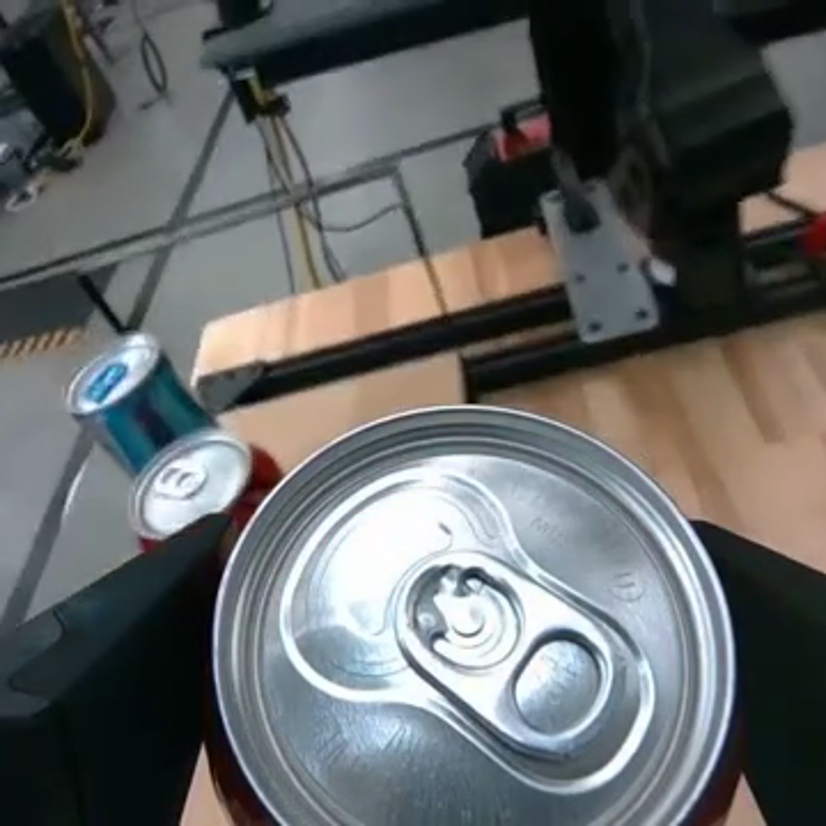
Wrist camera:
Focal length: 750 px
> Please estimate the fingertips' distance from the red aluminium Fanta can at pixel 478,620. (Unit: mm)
32 mm.
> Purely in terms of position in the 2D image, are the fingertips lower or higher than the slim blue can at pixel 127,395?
Lower.
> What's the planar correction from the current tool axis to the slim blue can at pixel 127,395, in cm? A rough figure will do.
Left by 13 cm, down by 5 cm.
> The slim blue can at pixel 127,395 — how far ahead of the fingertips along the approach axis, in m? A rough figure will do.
0.22 m.
